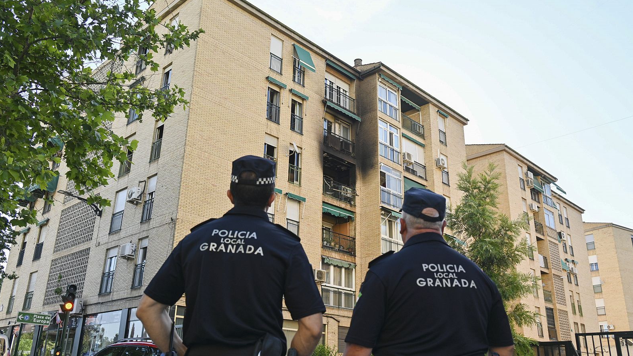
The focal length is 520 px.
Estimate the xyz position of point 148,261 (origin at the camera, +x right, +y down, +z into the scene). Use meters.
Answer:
(-6.97, 3.47, 21.71)

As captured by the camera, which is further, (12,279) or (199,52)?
(12,279)

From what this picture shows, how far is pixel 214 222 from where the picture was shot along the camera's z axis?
2.91 metres

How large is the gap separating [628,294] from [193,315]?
66.8 meters

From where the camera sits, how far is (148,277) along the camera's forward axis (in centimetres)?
2142

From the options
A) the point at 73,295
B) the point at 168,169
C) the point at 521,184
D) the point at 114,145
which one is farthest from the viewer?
the point at 521,184

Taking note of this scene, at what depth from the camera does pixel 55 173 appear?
36.3 feet

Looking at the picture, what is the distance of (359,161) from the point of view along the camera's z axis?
29.4 meters

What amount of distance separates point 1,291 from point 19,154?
3153 cm

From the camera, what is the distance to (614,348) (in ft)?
169

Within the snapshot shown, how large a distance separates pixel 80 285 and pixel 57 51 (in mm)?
18866

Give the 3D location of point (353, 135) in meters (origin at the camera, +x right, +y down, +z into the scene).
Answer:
(2.15, -2.48, 30.21)

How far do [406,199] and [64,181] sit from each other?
34.4m

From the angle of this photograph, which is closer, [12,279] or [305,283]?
[305,283]

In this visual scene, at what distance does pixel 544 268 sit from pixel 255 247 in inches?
1709

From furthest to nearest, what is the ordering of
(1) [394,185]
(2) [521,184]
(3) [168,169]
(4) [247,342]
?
1. (2) [521,184]
2. (1) [394,185]
3. (3) [168,169]
4. (4) [247,342]

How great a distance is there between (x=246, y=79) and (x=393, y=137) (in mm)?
10003

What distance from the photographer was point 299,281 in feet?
8.86

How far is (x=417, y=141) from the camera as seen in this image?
32.7m

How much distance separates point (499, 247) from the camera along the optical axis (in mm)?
23305

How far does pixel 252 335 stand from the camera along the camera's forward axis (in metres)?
2.57

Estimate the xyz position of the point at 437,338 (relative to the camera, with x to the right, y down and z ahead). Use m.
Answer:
(0.66, 0.88, 2.85)
